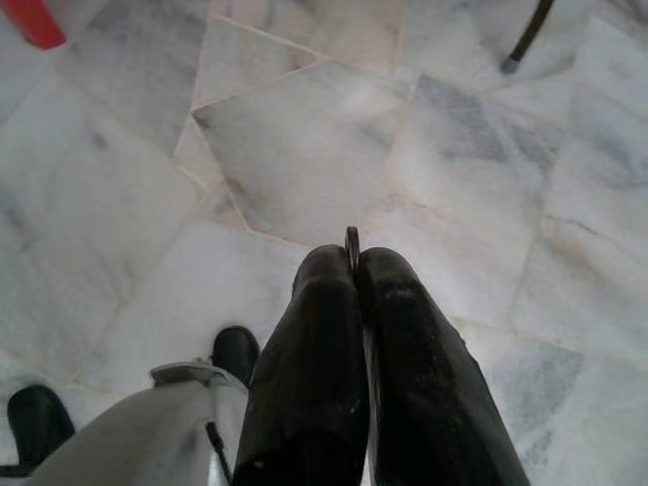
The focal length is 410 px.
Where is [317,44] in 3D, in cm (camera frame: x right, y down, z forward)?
(-0.9, -32.6, 67.9)

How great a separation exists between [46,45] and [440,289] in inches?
28.96

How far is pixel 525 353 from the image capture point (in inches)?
26.26

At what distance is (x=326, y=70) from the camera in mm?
676

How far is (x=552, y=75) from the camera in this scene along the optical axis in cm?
71.1

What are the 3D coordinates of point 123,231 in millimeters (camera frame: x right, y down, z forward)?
(-306, -13, 626)

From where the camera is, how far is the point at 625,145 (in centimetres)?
71.3

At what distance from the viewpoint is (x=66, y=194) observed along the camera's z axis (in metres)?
0.625

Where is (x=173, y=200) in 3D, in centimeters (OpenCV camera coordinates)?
(-23.2, -6.0, 63.6)

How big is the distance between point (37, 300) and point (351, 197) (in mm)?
500

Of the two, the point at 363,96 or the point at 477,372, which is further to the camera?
the point at 363,96

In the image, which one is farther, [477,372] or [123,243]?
[123,243]

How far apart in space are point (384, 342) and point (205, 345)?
0.608 m

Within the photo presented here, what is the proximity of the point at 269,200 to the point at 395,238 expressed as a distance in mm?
210

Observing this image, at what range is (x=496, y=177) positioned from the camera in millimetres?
685

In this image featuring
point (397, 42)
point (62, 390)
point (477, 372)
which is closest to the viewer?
point (477, 372)

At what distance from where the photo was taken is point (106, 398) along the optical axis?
60.4cm

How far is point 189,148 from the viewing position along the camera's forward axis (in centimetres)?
64.5

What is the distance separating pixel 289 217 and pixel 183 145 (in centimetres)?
20.1

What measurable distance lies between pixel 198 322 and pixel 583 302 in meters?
0.631

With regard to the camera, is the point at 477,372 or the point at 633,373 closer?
the point at 477,372

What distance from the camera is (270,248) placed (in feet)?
2.104

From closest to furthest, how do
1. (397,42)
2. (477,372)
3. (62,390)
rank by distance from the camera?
(477,372) → (62,390) → (397,42)
